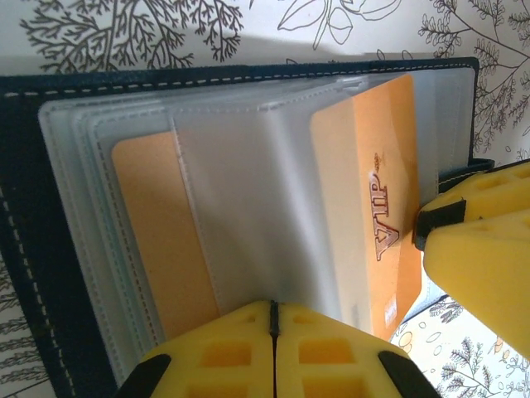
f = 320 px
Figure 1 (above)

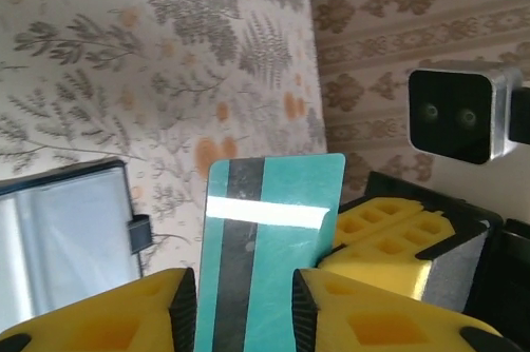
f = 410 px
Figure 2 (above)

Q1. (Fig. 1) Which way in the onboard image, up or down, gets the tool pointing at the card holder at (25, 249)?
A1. up

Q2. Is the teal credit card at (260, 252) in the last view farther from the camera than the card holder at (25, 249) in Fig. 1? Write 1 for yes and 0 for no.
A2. 1

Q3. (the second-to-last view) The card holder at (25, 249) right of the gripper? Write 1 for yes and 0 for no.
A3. 0

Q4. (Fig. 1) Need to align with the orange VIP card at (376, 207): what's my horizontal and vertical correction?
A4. right 3.1 centimeters and up 2.7 centimeters

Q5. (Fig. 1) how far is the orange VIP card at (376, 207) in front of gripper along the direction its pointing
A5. about 1.7 centimeters

